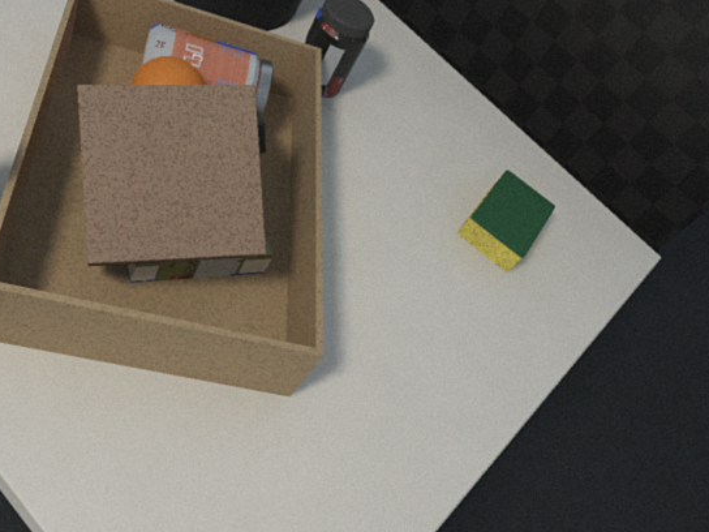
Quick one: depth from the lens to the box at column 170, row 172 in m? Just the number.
0.581
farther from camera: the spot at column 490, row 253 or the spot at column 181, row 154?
spot at column 490, row 253
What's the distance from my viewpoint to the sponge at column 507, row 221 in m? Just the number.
0.847
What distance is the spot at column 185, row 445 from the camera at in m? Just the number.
0.582
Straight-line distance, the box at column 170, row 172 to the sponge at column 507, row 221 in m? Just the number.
0.409
